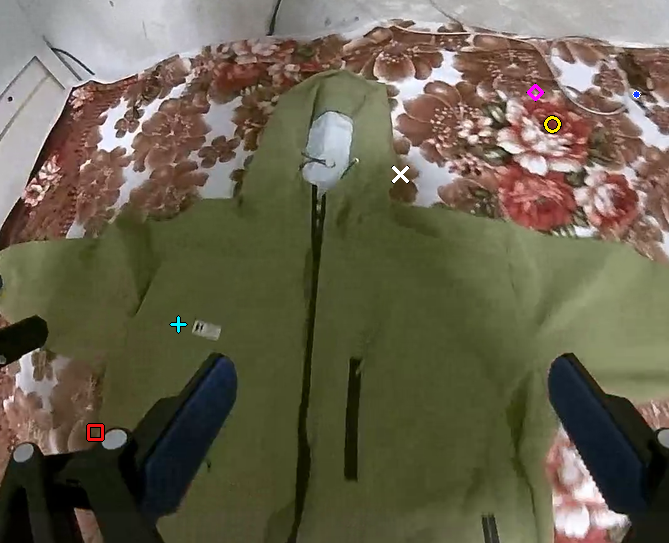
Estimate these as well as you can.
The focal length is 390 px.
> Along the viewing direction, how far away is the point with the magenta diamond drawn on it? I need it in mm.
~606 millimeters
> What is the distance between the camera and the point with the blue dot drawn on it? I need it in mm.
~553 millimeters
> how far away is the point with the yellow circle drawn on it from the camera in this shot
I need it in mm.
~589 millimeters
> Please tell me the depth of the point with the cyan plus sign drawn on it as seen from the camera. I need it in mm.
~548 millimeters
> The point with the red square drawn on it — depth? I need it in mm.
~501 millimeters
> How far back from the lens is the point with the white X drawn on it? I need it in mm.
~615 millimeters
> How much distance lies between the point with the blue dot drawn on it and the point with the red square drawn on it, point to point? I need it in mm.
~1209 millimeters
